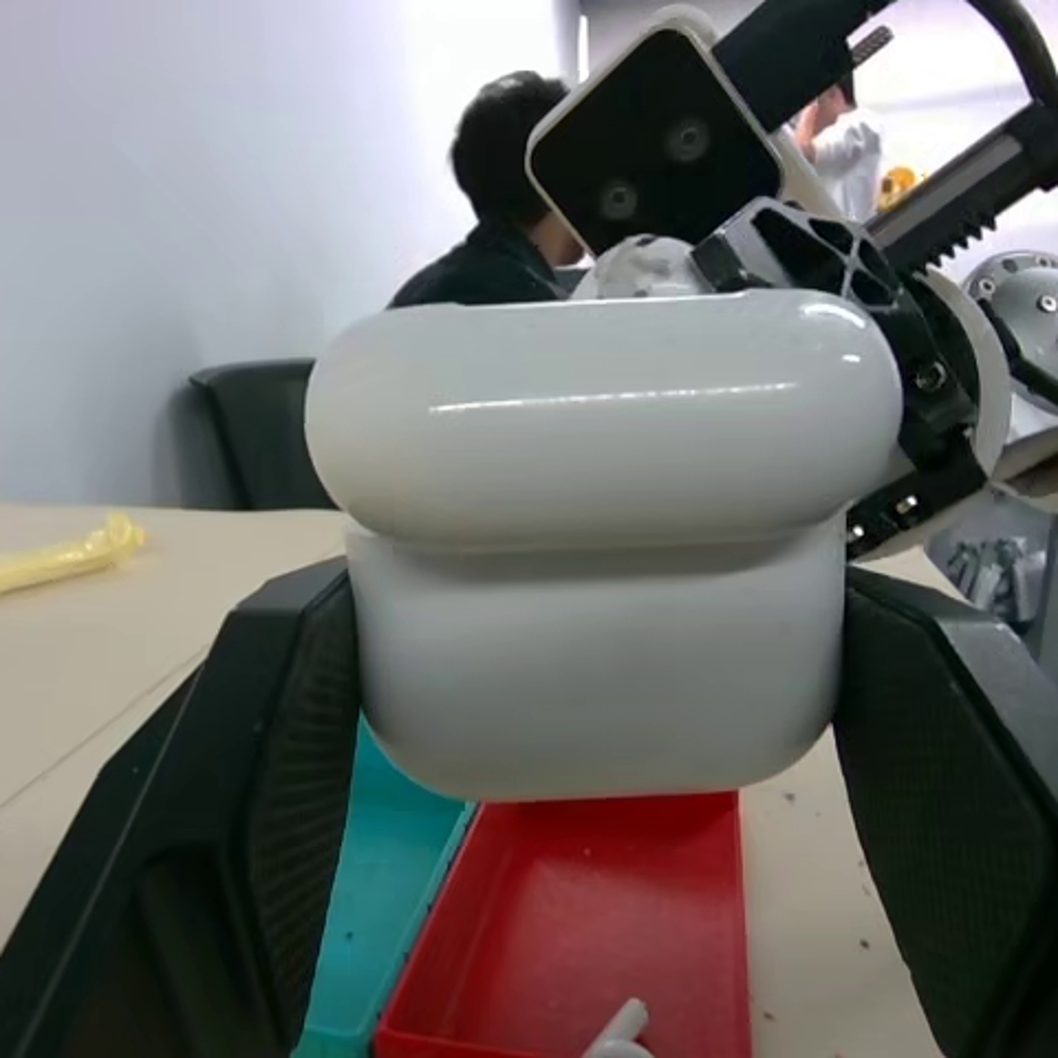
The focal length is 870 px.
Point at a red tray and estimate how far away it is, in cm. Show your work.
Position in the image: (576, 909)
Opposite edges: (426, 925), (743, 925)
Span in pixels = 743 - 426 = 317 px
Actual span ≈ 9.5 cm
Distance = focal length · actual span / span in pixels = 870 · 9.5 / 317 = 26.1 cm
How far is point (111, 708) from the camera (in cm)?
41.7
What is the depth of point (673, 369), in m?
0.07
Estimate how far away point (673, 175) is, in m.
0.18
